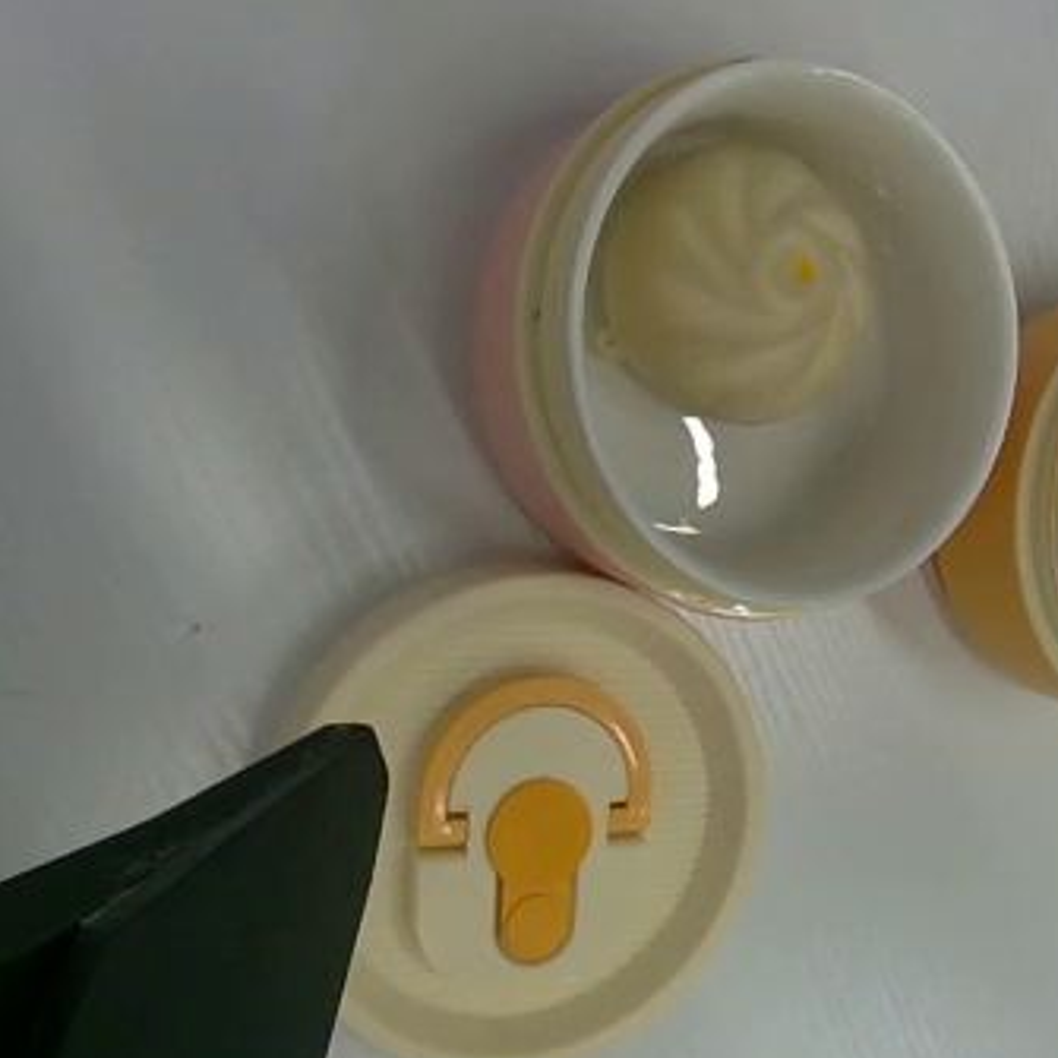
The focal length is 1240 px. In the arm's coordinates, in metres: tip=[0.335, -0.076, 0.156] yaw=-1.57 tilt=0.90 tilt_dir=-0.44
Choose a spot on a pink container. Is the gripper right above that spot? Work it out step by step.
Pink container: pixel (519, 380)
Spot straight below the gripper: (454, 647)
Gap right in the image ≈ 0.006 m
Gap up in the image ≈ 0.054 m
Image right, in the arm's axes = (cos(yaw), sin(yaw)) = (cos(-1.57), sin(-1.57)) = (0.001, -1.000)
Image up, in the arm's axes = (-sin(yaw), cos(yaw)) = (1.000, 0.001)
Move = gap right × image right + gap up × image up = 0.006 × (0.001, -1.000) + 0.054 × (1.000, 0.001) = (0.054, -0.006) m
New position = tip + move = (0.335, -0.076) + (0.054, -0.006) = (0.389, -0.082) m
Distance to move = √(0.054² + (-0.006)²) = 0.054 m
Lined up (within 0.02 m)? 0.054 ≥ 0.02, so no
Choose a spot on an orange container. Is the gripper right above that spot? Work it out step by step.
Orange container: pixel (993, 582)
Spot straight below the gripper: (454, 647)
Gap right in the image ≈ 0.135 m
Gap up in the image ≈ 0.010 m
Image right, in the arm's axes = (cos(yaw), sin(yaw)) = (cos(-1.57), sin(-1.57)) = (0.001, -1.000)
Image up, in the arm's axes = (-sin(yaw), cos(yaw)) = (1.000, 0.001)
Move = gap right × image right + gap up × image up = 0.135 × (0.001, -1.000) + 0.010 × (1.000, 0.001) = (0.010, -0.135) m
New position = tip + move = (0.335, -0.076) + (0.010, -0.135) = (0.345, -0.211) m
Distance to move = √(0.010² + (-0.135)²) = 0.135 m
Lined up (within 0.02 m)? 0.135 ≥ 0.02, so no
